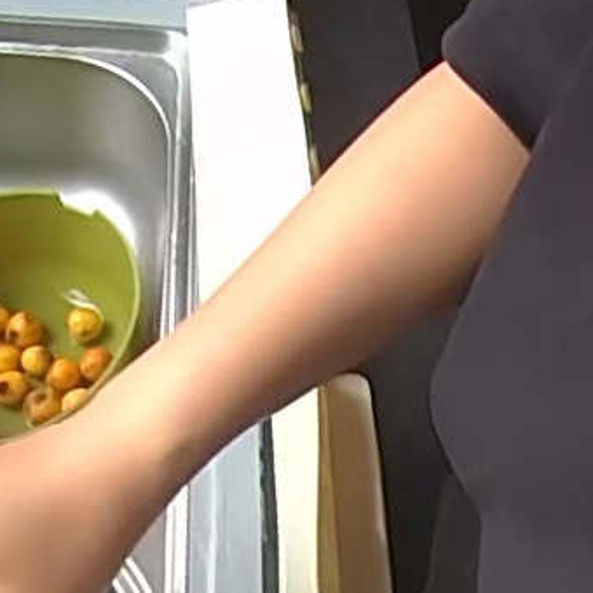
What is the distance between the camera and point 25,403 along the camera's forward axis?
0.69 meters

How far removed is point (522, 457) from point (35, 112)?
0.55 m

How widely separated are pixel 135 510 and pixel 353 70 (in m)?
0.52

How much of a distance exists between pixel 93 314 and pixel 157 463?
43.2cm

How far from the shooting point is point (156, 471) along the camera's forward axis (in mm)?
310

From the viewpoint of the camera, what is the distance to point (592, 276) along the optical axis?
0.928ft

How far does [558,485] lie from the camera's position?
0.961 feet

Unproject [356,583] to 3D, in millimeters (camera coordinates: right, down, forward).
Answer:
(27, 136, 486)

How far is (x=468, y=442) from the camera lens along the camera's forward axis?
1.132 ft

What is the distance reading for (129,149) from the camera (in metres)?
0.77

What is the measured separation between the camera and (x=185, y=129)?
2.174ft

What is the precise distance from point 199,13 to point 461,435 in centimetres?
45.6

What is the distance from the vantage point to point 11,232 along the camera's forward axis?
71.0 cm

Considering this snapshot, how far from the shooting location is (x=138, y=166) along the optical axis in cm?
78.2

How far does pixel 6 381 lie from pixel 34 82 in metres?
0.22

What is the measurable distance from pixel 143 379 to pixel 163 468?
0.101ft

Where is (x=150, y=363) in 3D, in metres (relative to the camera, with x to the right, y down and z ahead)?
(-0.050, 0.023, 0.332)

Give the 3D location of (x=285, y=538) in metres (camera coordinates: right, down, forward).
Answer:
(-0.007, 0.113, 0.474)
